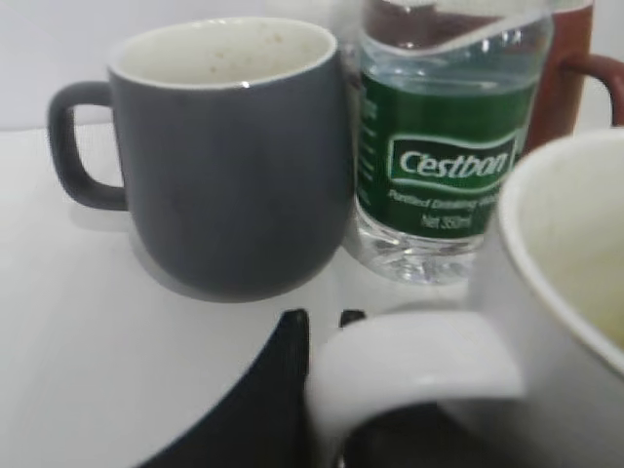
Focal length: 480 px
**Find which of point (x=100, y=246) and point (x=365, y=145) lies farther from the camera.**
Point (x=100, y=246).

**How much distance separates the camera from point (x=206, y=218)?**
15.7 cm.

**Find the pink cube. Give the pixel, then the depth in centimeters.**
Can't see any pink cube.

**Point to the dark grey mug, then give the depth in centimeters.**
(x=225, y=156), 14.5 cm

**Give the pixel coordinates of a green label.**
(x=443, y=146)

